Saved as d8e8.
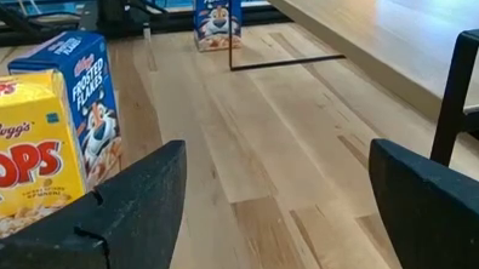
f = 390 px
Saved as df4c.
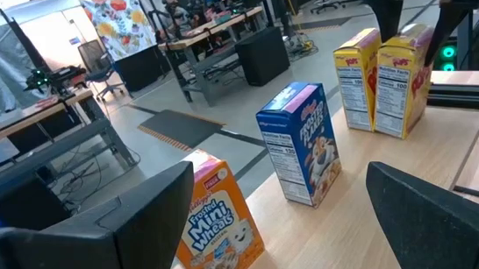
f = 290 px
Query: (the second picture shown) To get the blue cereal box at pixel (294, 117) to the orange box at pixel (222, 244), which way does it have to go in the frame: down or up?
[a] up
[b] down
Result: [b] down
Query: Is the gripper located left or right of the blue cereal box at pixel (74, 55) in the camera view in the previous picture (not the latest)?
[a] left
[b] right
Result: [b] right
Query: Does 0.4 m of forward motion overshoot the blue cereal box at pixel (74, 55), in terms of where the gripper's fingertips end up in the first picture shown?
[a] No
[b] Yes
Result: [b] Yes
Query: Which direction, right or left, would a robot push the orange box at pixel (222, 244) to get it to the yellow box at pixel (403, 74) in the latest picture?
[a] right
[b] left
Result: [a] right
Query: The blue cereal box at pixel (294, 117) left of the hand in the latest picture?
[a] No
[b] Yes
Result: [a] No
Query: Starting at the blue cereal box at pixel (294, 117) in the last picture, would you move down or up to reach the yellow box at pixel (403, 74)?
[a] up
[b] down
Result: [a] up
